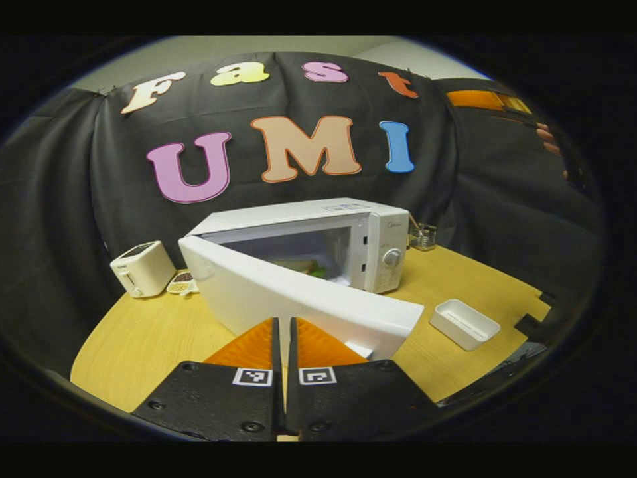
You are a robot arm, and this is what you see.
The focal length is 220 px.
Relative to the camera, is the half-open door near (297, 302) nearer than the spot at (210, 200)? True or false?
true
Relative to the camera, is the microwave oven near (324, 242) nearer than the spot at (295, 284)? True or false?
false
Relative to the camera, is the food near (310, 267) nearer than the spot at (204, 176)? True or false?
true
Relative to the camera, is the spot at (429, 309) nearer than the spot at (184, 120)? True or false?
true
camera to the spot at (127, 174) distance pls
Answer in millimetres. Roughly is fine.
approx. 476 mm
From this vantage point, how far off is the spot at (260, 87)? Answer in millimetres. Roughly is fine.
approx. 512 mm
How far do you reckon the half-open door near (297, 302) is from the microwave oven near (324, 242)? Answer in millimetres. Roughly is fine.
approx. 400 mm
